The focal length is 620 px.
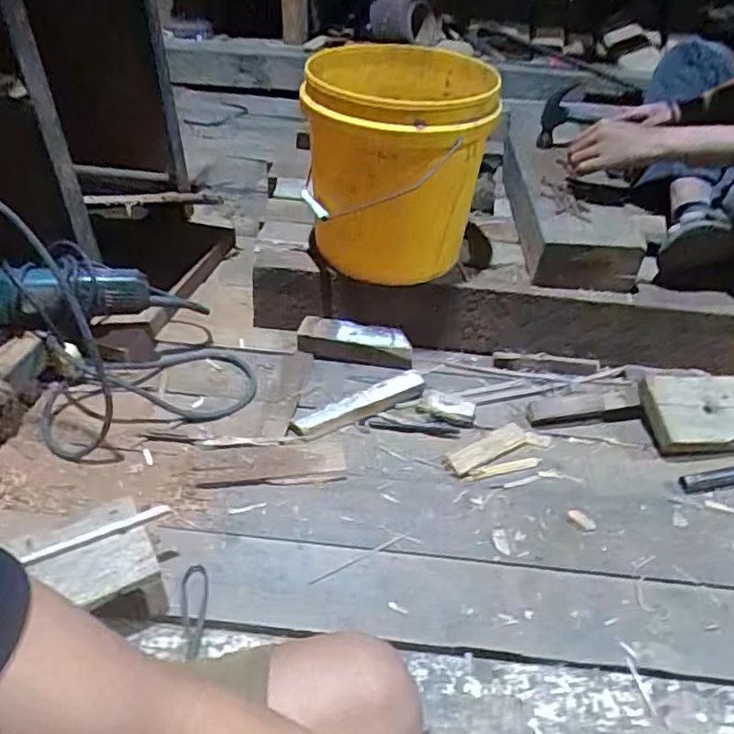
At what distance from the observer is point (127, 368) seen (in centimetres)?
87.2

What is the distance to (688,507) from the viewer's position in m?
0.770

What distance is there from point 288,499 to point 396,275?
389 millimetres

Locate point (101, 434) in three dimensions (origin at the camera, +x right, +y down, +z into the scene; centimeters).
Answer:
(-34.6, 8.8, 80.3)

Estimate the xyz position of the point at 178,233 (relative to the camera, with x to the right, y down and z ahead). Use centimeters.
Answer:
(-37.3, -26.4, 122.1)

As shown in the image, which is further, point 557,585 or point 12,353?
point 12,353

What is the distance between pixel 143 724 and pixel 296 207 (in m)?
0.913

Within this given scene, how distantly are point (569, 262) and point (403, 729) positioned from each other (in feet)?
2.207

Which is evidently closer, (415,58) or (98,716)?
(98,716)

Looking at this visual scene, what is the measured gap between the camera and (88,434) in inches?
31.57

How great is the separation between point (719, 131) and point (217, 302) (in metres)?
0.808

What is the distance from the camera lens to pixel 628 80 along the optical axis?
1886mm

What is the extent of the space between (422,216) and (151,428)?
1.529 feet

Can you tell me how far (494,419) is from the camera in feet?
2.844

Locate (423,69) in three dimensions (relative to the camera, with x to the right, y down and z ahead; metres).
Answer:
(0.080, -0.421, 0.871)

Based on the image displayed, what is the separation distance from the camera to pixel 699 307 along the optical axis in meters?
0.908

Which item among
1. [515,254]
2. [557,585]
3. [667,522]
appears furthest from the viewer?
[515,254]

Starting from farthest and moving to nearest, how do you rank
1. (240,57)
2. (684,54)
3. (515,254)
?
(240,57) → (684,54) → (515,254)

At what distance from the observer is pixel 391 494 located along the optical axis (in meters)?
0.762

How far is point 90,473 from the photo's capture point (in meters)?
0.756

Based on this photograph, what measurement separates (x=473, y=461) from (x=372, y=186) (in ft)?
1.280

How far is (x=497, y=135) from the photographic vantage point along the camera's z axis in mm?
1282

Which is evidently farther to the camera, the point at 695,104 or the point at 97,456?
the point at 695,104
